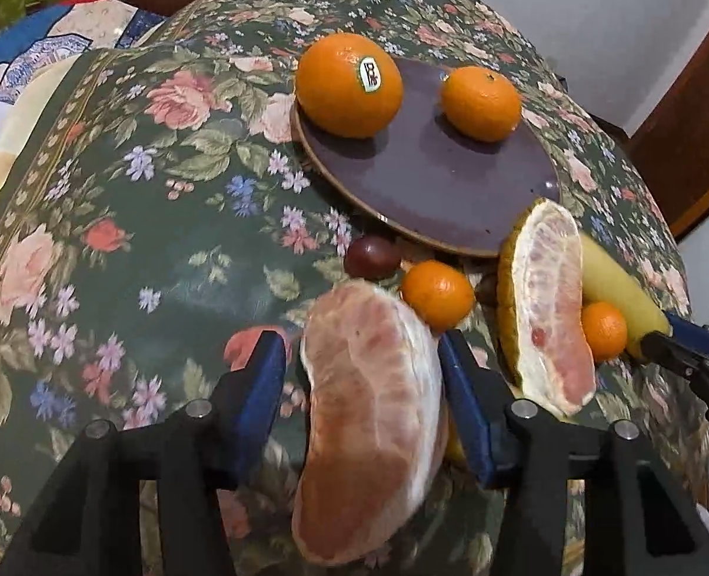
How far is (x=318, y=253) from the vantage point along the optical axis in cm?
17.0

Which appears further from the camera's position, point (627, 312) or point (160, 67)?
point (160, 67)

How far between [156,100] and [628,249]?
379mm

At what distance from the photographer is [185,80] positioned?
0.636 ft

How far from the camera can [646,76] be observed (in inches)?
52.26

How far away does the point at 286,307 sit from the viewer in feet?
0.51

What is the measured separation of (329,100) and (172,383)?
0.510 feet

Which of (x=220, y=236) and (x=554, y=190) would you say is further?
(x=554, y=190)

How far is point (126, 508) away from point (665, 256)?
0.45 meters

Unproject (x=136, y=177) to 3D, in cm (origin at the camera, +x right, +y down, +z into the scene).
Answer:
(-11.4, -5.4, 15.7)

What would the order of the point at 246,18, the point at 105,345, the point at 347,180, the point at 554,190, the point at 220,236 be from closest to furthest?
the point at 105,345
the point at 220,236
the point at 347,180
the point at 554,190
the point at 246,18

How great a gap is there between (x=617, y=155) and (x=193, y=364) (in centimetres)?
48.0

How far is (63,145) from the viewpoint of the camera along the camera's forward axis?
0.572ft

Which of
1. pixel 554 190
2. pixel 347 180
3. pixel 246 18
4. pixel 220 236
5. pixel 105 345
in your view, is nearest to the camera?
pixel 105 345

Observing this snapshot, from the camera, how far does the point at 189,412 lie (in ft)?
0.24

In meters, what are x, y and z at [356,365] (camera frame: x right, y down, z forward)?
(0.000, 0.024, 0.111)

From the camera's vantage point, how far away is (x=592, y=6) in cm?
102.4

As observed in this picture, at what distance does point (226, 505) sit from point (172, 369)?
0.06m

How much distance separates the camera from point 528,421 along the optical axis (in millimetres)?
70

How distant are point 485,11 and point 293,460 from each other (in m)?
0.72

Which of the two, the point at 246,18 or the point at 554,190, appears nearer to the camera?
the point at 554,190

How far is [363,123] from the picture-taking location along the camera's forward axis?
0.602 feet

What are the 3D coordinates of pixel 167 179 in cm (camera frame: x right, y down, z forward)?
(-9.7, -5.3, 16.2)
